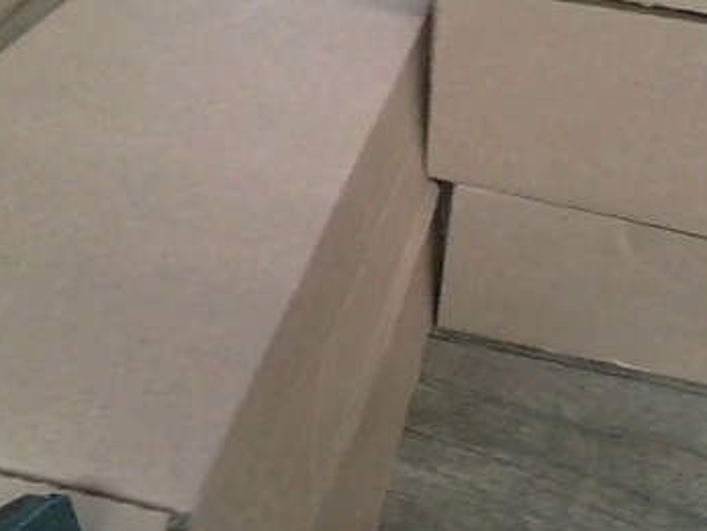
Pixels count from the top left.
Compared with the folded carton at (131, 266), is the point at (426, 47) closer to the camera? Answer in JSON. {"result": false}
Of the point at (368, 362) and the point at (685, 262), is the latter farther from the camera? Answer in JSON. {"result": true}
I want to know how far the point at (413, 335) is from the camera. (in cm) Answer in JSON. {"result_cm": 23.6}
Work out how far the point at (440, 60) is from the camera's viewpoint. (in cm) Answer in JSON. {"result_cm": 20.1}
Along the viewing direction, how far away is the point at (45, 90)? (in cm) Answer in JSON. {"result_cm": 18.3}
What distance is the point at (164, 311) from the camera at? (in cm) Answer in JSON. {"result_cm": 13.4}
